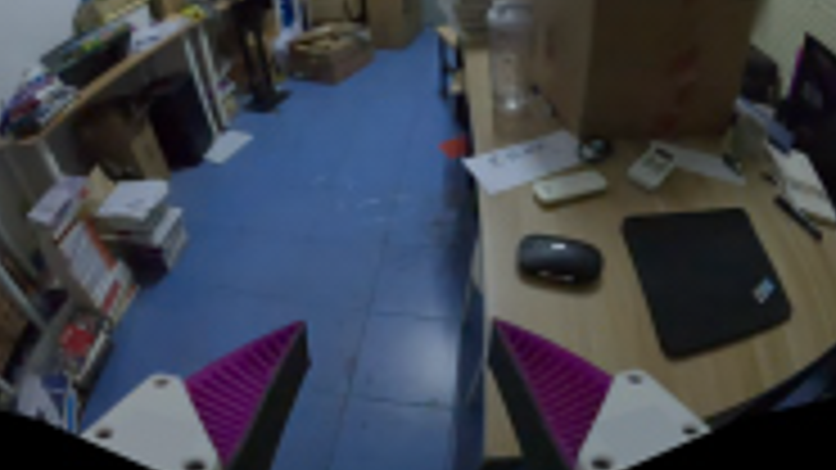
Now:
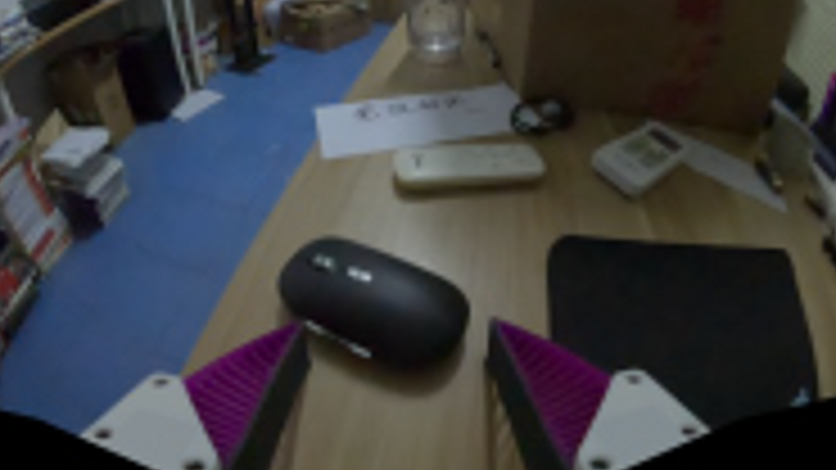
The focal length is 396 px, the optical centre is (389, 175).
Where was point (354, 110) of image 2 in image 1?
[487, 159]
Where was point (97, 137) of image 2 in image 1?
[156, 188]
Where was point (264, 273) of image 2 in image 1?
[498, 260]
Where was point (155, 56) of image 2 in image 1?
[185, 104]
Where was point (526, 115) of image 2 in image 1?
[585, 150]
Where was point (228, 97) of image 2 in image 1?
[256, 136]
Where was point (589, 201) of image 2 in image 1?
[631, 197]
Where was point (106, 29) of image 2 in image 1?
[128, 82]
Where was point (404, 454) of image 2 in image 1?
[597, 318]
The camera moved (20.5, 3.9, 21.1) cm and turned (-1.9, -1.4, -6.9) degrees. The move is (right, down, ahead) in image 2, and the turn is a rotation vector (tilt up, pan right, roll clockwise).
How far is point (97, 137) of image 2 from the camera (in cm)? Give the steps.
In image 1: (156, 188)
Lens distortion: too large to triangulate
Depth by eye ≈ 115.7 cm
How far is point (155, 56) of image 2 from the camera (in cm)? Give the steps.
In image 1: (185, 104)
Lens distortion: too large to triangulate
Depth by eye ≈ 171.2 cm
